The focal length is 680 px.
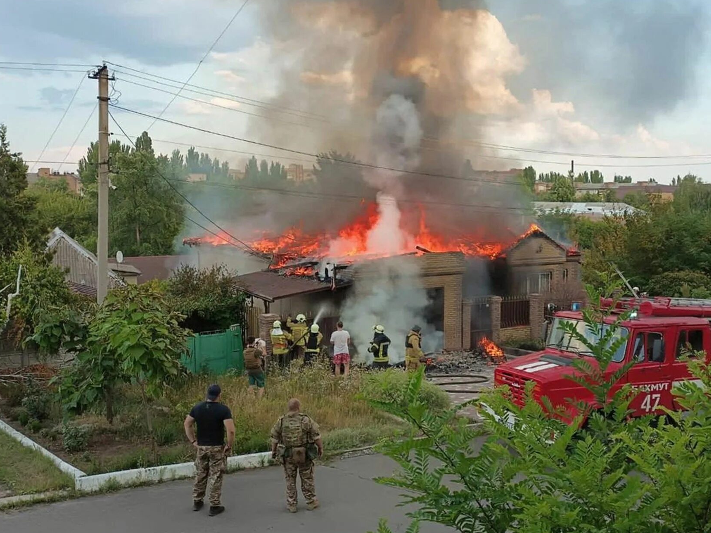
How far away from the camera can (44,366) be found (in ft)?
50.4

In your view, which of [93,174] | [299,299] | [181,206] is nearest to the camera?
[299,299]

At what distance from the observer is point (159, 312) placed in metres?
10.1

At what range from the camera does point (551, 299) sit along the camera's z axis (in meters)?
21.9

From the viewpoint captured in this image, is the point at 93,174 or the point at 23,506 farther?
the point at 93,174

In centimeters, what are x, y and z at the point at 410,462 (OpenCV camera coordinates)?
(21, 76, 263)

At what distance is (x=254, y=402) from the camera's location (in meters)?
11.5

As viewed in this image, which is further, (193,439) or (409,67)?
(409,67)

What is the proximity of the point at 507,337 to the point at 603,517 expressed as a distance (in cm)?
1873

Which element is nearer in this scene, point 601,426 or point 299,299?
point 601,426

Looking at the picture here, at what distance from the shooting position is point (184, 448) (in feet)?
31.9

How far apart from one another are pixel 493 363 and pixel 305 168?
11529 mm

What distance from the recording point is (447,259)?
758 inches

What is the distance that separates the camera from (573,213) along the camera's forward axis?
215 ft

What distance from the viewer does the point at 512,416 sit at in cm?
297

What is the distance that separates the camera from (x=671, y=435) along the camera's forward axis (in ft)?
8.38

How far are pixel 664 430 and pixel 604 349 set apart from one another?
1.37 ft

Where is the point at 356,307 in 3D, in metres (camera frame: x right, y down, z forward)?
(0.04, 1.06, 17.60)

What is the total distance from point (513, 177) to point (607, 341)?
28.0m

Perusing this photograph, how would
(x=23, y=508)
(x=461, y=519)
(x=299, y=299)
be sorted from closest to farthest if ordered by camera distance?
(x=461, y=519) < (x=23, y=508) < (x=299, y=299)

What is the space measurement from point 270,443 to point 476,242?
1514cm

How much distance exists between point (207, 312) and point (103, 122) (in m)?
5.07

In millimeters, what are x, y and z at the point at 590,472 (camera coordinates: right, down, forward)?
(824, 722, 2367)
